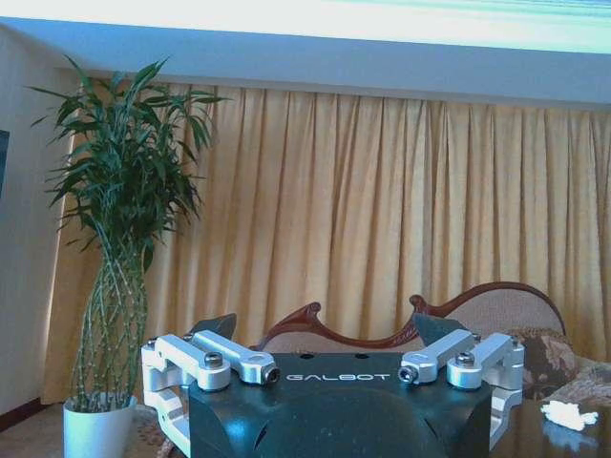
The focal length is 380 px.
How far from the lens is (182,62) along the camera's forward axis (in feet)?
7.637

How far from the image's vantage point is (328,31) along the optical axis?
192.8 centimetres

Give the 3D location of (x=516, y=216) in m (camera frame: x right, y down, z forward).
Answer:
(1.487, -0.128, 2.661)

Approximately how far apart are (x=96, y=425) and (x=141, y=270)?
0.761 meters

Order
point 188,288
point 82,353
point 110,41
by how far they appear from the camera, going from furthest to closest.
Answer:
point 188,288 > point 110,41 > point 82,353

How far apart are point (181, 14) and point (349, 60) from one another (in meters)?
0.938

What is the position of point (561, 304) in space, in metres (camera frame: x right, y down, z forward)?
(1.763, 0.490, 2.580)

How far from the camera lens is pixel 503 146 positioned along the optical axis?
2732mm

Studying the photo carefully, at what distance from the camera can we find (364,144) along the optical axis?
2.717m

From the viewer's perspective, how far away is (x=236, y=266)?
102.94 inches

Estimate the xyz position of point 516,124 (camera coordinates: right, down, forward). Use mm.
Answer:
(1530, -804, 2734)

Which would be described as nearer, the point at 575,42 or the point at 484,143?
the point at 575,42

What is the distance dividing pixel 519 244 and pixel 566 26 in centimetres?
137.1

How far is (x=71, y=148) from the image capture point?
2.660 metres

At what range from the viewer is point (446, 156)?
271.3 centimetres

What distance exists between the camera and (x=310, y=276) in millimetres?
2612

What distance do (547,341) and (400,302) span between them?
94.9 cm

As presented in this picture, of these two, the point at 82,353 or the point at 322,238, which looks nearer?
the point at 82,353

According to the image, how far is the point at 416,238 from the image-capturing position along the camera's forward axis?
8.528 ft

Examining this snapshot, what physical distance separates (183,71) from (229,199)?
2.926 ft

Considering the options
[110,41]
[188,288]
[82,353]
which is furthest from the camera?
[188,288]

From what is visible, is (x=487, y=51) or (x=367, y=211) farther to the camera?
(x=367, y=211)

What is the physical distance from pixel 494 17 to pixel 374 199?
49.34 inches
